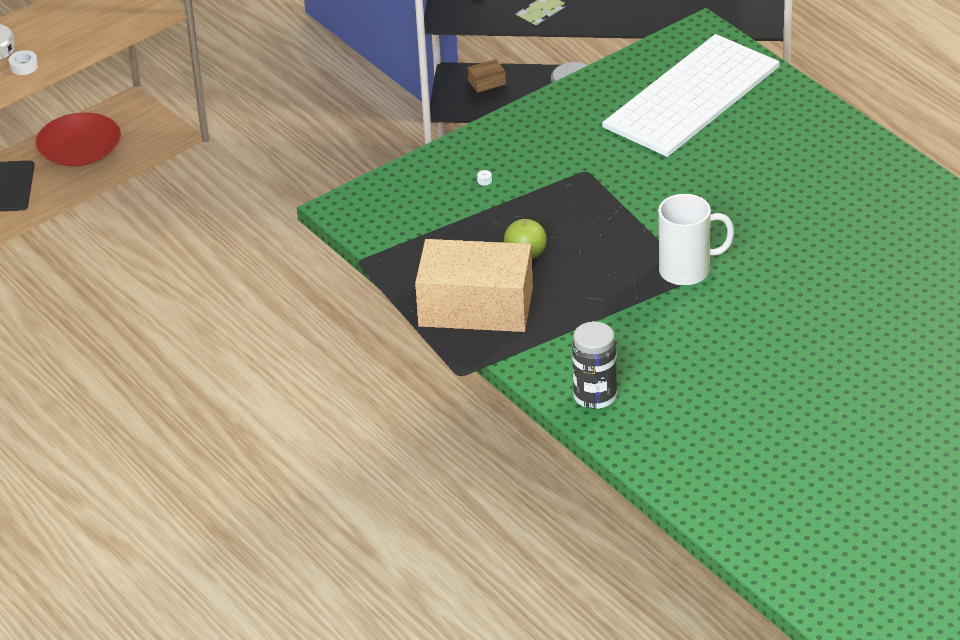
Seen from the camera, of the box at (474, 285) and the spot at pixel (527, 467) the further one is the spot at pixel (527, 467).
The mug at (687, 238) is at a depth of 4.46 meters.
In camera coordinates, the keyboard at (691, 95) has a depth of 4.85 meters.
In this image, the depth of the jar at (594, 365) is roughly 4.25 meters.
